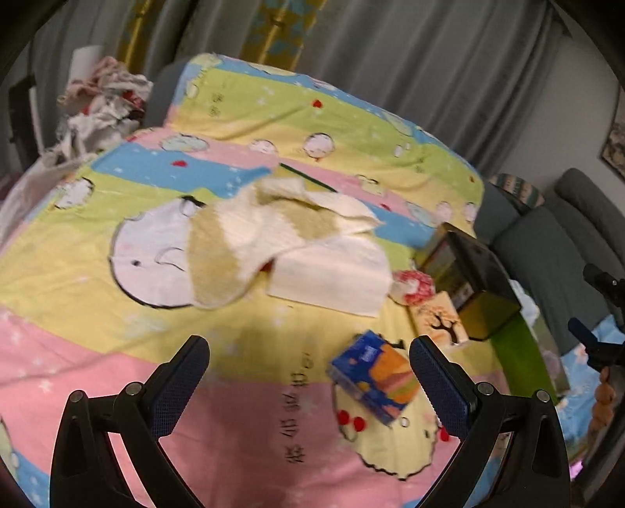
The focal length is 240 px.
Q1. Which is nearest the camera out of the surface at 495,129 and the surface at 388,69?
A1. The surface at 388,69

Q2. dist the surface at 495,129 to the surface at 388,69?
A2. 30.3 in

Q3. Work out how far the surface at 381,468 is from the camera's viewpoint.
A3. 5.2 in

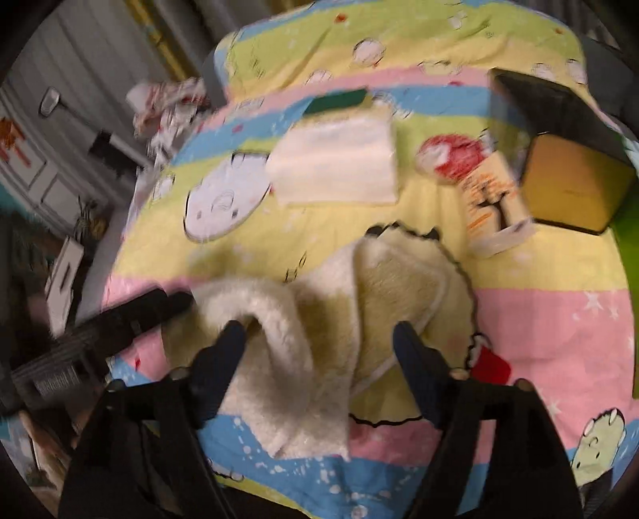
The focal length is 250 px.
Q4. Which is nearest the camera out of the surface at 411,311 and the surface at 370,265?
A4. The surface at 411,311

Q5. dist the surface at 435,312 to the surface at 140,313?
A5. 6.9 in

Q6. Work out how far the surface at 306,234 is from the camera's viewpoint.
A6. 8.8 in

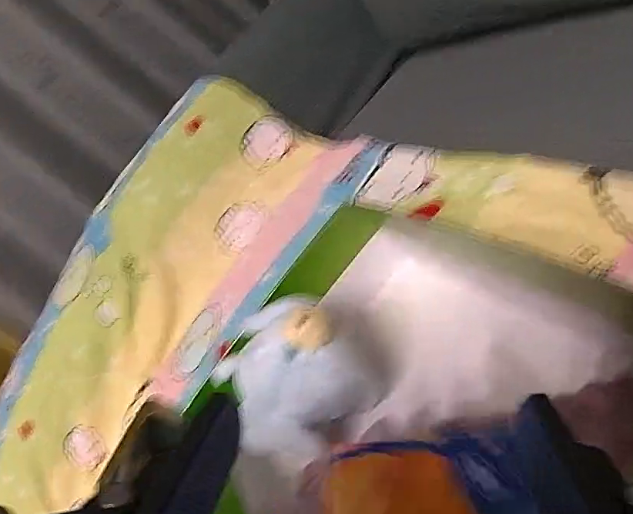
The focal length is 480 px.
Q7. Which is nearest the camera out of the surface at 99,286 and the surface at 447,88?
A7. The surface at 447,88

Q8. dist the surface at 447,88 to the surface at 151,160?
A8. 17.2 in

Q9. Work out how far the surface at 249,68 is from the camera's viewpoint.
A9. 27.9 in

